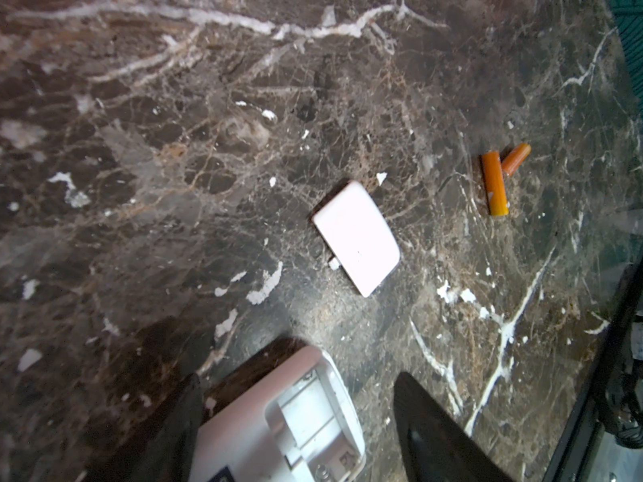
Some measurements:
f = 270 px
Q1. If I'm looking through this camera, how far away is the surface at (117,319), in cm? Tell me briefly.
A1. Depth: 8.8 cm.

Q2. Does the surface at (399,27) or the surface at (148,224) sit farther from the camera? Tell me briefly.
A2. The surface at (399,27) lies farther out.

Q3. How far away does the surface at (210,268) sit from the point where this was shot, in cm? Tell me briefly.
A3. The surface at (210,268) sits about 10.5 cm away.

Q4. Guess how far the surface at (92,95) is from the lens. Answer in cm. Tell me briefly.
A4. Looks like 8.6 cm.

